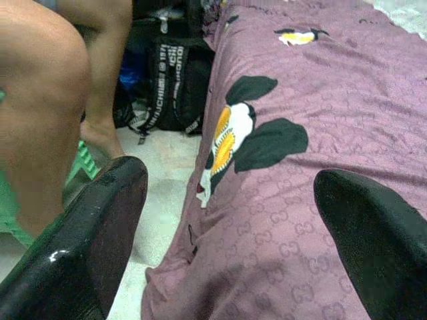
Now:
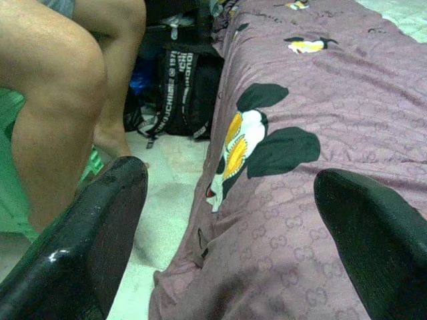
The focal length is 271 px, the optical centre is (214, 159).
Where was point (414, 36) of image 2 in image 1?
[405, 26]
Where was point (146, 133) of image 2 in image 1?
[138, 128]
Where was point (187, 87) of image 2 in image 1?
[178, 81]
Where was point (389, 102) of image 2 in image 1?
[378, 92]
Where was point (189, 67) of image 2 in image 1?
[179, 60]
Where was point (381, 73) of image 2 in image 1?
[371, 63]
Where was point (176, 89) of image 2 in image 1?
[167, 83]
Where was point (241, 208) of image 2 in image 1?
[228, 203]
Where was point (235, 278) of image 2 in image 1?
[221, 276]
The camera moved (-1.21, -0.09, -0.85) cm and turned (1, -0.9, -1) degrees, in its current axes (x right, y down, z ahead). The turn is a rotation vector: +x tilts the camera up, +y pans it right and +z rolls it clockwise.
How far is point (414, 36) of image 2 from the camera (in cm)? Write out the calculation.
Match in image 1: (405, 26)
Lens distortion: small
Without the rotation = (405, 26) rotated by (-1, 0.9, 1) degrees = (412, 34)
Shift in x = 412 - 414 = -2 px, too small to triangulate
Estimated depth ≈ 77.3 cm
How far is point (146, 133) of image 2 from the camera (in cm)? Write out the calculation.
Match in image 1: (138, 128)
Lens distortion: small
Without the rotation = (138, 128) rotated by (-1, 0.9, 1) degrees = (143, 132)
Shift in x = 143 - 146 = -3 px, too small to triangulate
Estimated depth ≈ 114.0 cm
